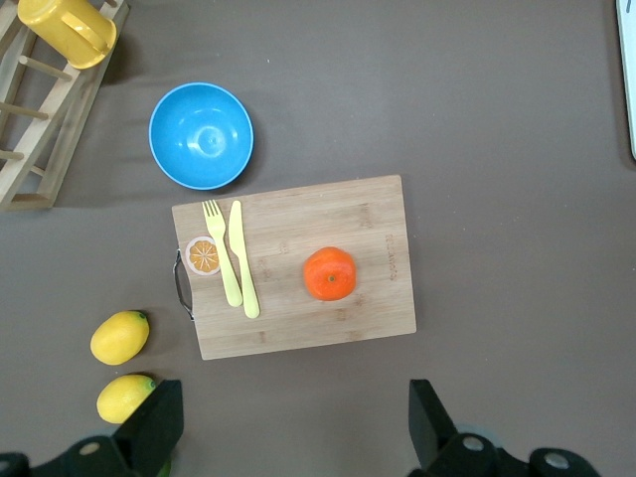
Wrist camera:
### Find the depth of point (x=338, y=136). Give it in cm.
54.5

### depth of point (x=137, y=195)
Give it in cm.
55.5

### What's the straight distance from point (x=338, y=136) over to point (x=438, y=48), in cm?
18.3

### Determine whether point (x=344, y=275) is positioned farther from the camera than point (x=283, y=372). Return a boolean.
False

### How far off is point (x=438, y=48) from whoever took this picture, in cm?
52.8

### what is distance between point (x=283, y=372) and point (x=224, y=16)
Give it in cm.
52.0

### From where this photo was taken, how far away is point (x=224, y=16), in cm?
52.0

